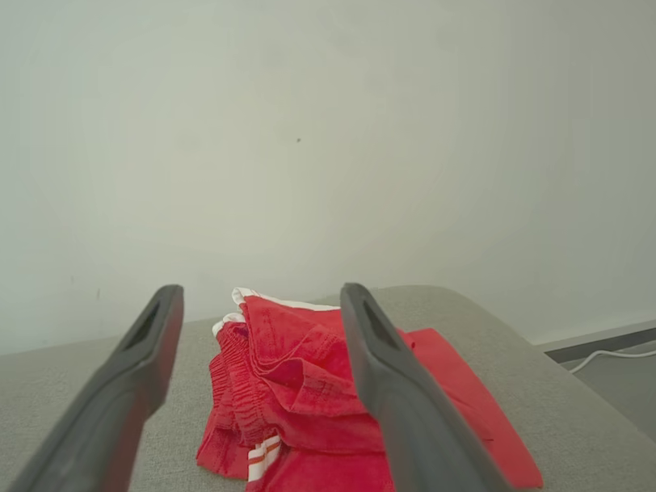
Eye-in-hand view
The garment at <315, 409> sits 239 mm from the camera.
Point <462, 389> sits 312 mm from the camera.
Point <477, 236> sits 745 mm from the camera.
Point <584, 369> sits 921 mm from the camera.
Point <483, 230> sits 744 mm from the camera.
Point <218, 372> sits 298 mm from the camera.
